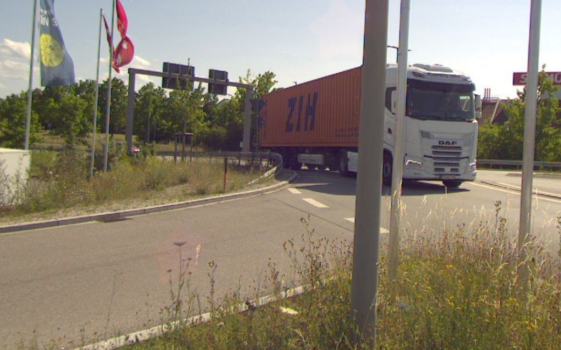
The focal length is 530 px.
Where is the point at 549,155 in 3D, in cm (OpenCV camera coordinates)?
(2590, -180, 5102)

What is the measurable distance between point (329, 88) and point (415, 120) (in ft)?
20.0

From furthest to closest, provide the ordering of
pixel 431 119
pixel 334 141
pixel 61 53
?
pixel 334 141 > pixel 61 53 > pixel 431 119

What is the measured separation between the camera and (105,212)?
903cm

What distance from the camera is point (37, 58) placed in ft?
55.5

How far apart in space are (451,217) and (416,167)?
7.00 meters

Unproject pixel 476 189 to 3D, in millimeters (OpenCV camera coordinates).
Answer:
(5448, 371, 14783)

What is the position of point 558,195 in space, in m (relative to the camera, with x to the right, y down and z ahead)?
(7.17, 0.49, 13.76)

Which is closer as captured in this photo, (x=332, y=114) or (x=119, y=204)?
(x=119, y=204)

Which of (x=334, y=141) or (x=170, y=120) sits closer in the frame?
(x=334, y=141)

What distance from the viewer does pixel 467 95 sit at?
1683 cm

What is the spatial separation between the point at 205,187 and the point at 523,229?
24.8 feet

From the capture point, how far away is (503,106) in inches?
1995

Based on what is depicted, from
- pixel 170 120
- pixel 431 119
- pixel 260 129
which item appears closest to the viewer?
pixel 431 119

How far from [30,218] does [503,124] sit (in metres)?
50.4

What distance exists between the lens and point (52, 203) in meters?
10.9

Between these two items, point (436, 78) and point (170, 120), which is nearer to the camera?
point (436, 78)

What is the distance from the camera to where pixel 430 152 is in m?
16.2

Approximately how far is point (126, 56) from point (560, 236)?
17774 millimetres

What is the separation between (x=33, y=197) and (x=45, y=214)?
2499 millimetres

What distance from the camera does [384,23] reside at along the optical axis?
3.12 metres

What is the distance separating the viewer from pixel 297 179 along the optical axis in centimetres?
1656

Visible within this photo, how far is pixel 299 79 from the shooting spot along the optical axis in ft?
80.3
